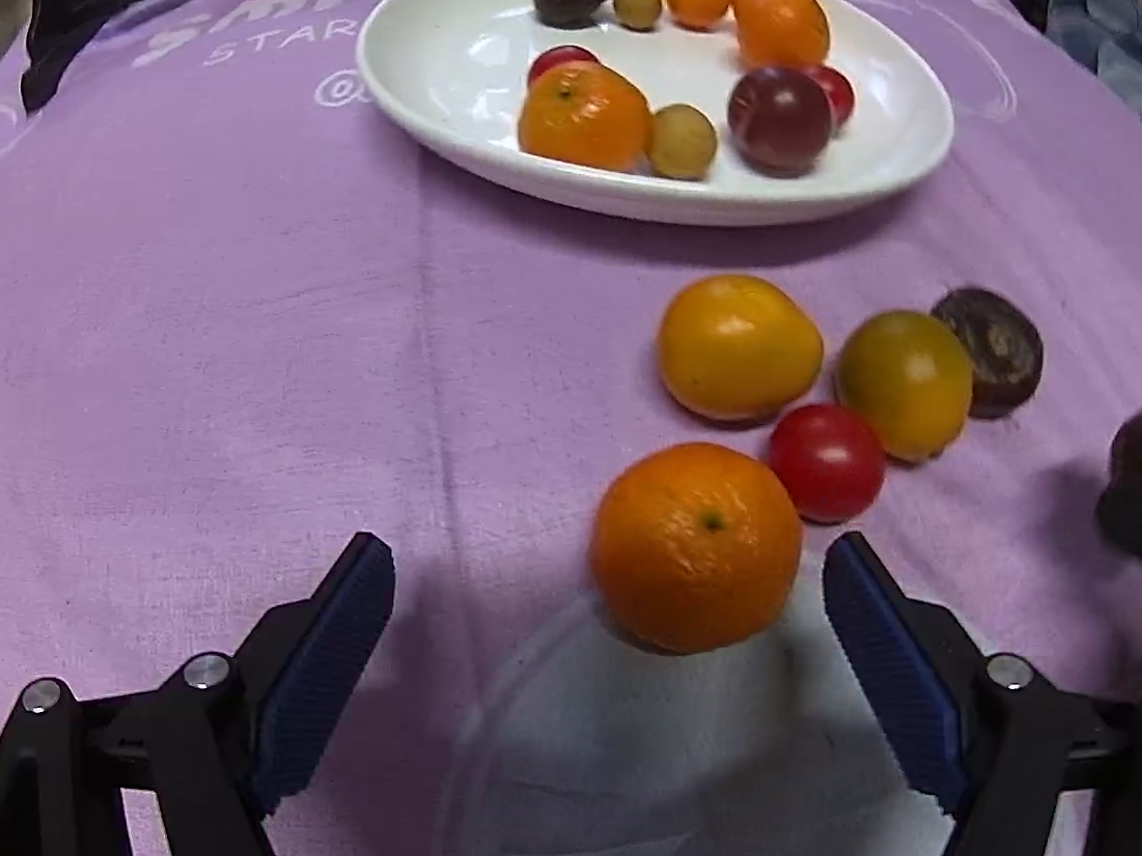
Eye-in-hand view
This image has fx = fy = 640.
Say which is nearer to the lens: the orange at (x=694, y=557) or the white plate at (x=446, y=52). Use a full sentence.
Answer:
Looking at the orange at (x=694, y=557) and the white plate at (x=446, y=52), the camera sits closer to the orange.
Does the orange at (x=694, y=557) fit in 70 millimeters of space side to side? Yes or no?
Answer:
yes
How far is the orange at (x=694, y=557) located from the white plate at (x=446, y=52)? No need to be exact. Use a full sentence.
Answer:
The white plate at (x=446, y=52) lies at a distance from the orange at (x=694, y=557) of about 25 centimeters.
